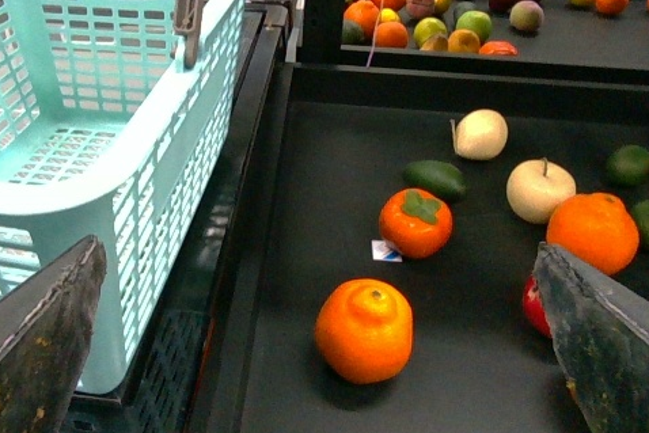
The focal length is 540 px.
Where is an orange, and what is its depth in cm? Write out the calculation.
Location: (365, 329)
Endpoints: (363, 278), (363, 384)
Apparent size = 384 - 278 = 106 px
True size ≈ 9.5 cm
Depth = focal length · true size / apparent size = 540 · 9.5 / 106 = 48.4 cm
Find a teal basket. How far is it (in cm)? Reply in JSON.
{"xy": [42, 125], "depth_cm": 56.3}
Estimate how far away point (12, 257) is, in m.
0.223
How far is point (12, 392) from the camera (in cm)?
7.1
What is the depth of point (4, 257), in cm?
22.3
